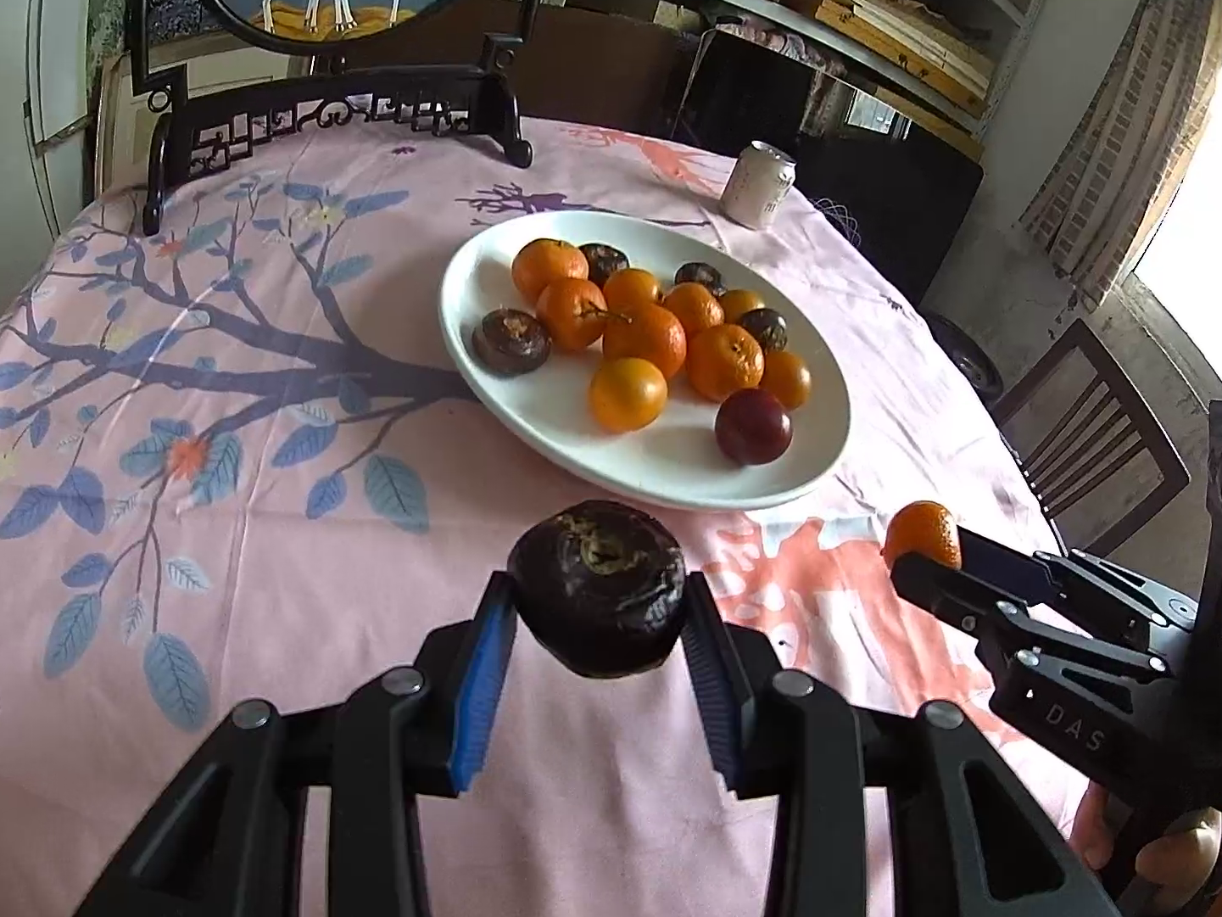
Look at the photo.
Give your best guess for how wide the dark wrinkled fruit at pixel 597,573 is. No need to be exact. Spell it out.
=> Thirty-eight millimetres
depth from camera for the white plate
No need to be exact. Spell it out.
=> Two hundred sixty-five millimetres
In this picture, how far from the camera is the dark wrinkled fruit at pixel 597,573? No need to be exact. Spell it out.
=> One hundred eleven millimetres
